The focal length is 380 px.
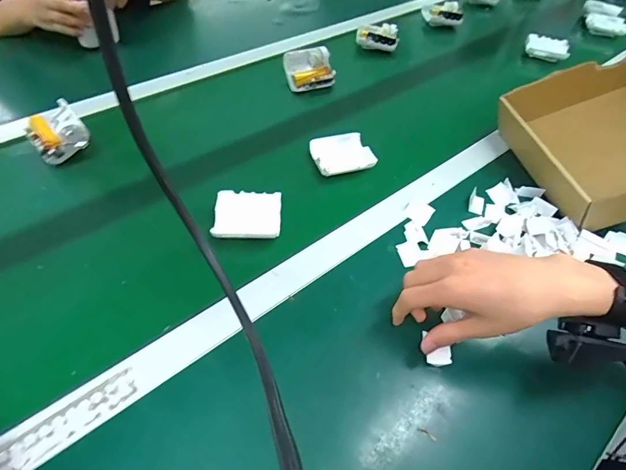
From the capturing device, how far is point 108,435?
324mm

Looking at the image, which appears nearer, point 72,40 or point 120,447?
point 120,447

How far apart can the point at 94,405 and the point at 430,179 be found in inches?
18.69

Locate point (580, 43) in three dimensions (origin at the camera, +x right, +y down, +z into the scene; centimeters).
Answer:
(60.0, -42.9, 85.0)

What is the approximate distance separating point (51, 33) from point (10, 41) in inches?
3.38

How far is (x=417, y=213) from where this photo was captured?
1.640 ft

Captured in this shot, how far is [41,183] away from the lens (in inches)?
19.42

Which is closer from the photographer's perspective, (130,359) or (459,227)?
(130,359)

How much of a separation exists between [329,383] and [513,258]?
0.696 feet

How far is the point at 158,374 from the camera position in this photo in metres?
0.355

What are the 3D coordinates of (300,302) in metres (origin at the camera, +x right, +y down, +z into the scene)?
(-0.013, 0.074, 0.416)

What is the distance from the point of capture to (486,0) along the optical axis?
918mm

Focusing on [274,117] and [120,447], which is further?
[274,117]

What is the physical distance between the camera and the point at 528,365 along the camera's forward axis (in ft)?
1.309

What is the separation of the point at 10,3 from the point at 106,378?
2.244ft

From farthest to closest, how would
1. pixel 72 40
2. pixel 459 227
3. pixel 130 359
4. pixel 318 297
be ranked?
pixel 72 40 → pixel 459 227 → pixel 318 297 → pixel 130 359

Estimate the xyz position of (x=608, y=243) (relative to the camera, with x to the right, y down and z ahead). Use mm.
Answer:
(368, 10, 471)

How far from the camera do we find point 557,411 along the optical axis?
38.2cm

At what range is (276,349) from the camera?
393 mm

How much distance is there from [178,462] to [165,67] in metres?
0.853

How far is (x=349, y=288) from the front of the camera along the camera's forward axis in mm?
431

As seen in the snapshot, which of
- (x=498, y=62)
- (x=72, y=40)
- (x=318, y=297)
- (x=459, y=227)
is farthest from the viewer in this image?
(x=498, y=62)

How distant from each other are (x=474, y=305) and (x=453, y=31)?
30.17 inches
